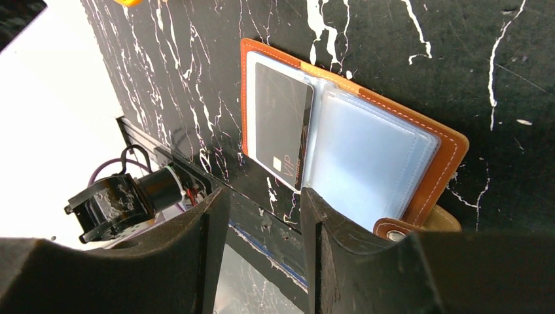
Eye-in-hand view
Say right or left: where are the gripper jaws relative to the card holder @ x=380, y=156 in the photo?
left
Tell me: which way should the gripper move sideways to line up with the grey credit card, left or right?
right
